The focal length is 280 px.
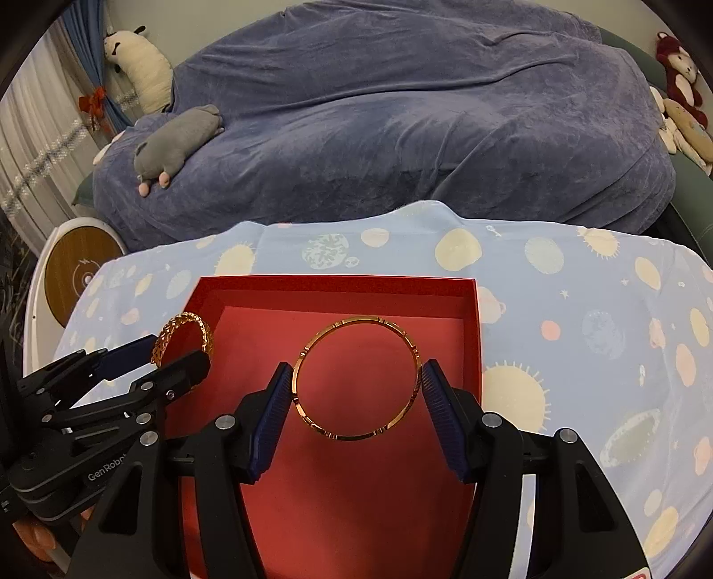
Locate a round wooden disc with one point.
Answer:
(80, 271)

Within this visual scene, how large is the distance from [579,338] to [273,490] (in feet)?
0.887

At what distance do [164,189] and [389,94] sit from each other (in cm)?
84.5

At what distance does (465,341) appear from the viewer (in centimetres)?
19.0

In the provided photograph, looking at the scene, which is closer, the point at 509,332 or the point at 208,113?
the point at 509,332

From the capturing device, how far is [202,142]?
0.836 meters

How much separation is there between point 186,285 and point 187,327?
0.123m

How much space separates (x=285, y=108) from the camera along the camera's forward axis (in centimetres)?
86.6

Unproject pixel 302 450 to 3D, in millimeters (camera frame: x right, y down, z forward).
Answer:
(-40, 109, 176)

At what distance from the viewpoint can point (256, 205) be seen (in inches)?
29.09

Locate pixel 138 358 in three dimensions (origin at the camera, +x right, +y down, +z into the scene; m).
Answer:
(-0.153, 0.041, 0.144)

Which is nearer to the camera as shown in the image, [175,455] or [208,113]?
[175,455]

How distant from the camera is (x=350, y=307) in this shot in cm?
22.6

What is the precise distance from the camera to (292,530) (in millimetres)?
139

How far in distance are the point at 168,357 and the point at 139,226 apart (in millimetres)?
1021

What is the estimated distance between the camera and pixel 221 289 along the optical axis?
24.4cm

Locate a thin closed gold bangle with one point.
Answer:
(356, 322)

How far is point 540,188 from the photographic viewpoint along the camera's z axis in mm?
565

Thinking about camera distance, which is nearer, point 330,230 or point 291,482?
point 291,482

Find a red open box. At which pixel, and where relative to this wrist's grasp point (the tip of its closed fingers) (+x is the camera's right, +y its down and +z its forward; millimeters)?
(338, 283), offset (-15, -49, 76)
